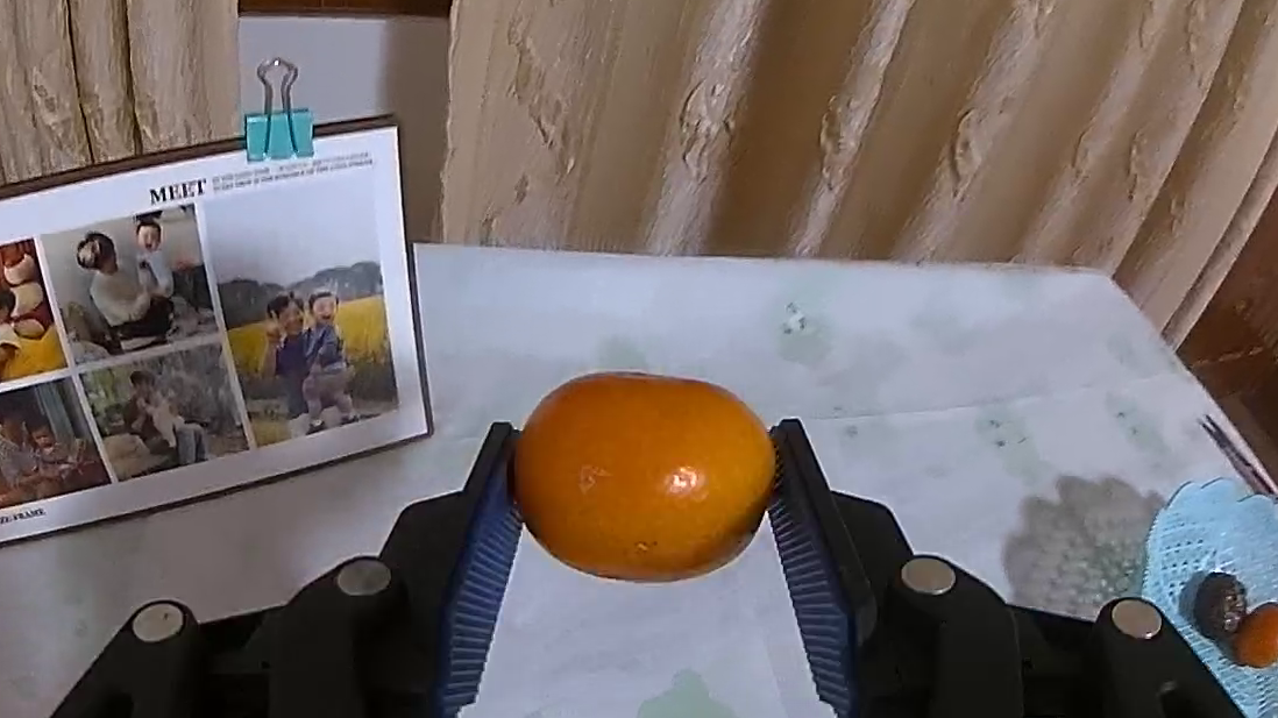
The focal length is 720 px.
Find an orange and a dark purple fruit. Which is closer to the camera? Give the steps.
Orange: at (643, 478), depth ≈ 9.5 cm
Dark purple fruit: at (1212, 616), depth ≈ 26.5 cm
Depths: 9.5 < 26.5
Answer: orange
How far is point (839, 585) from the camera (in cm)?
7.6
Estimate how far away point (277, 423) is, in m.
0.261
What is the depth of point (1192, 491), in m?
0.291
